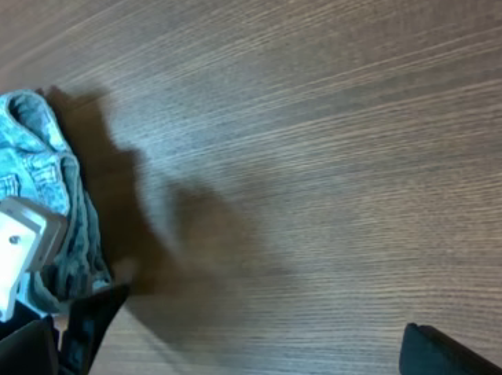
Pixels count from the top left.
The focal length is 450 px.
From the tips of the fingers, how far is it to the denim @ <2, 154>?
13.6 inches
